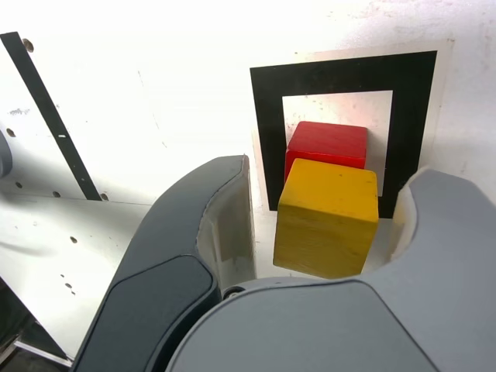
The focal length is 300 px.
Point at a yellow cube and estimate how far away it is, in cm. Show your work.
Position in the image: (328, 215)
Endpoints: (278, 212), (375, 229)
Apparent size = sqrt((375 - 278)^2 + (229 - 212)^2) = 98 px
True size: about 3.9 cm
Depth = focal length * true size / apparent size = 300 * 3.9 / 98 = 11.9 cm
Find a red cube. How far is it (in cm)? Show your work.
Position in the image: (335, 143)
Endpoints: (287, 151), (365, 153)
Apparent size = sqrt((365 - 287)^2 + (153 - 151)^2) = 78 px
True size: about 3.9 cm
Depth = focal length * true size / apparent size = 300 * 3.9 / 78 = 15.0 cm
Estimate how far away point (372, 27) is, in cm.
15.0
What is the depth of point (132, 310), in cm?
6.4
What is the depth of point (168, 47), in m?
0.188
